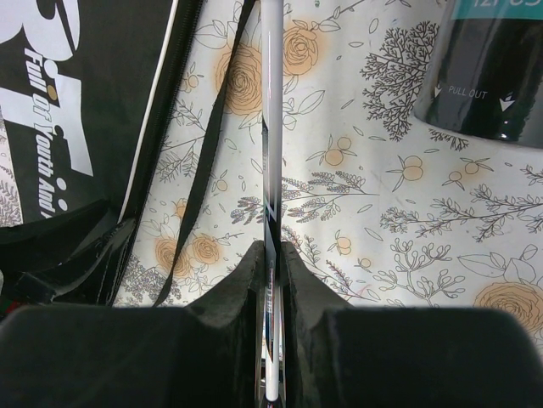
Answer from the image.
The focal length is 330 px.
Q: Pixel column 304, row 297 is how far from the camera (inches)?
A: approx. 3.3in
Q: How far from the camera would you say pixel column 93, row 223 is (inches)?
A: approx. 11.0in
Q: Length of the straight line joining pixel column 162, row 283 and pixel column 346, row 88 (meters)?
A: approx. 0.246m
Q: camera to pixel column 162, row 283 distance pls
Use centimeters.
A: approx. 32.3cm
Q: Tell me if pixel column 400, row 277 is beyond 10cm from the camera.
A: yes
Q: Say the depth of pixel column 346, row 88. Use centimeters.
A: approx. 19.2cm
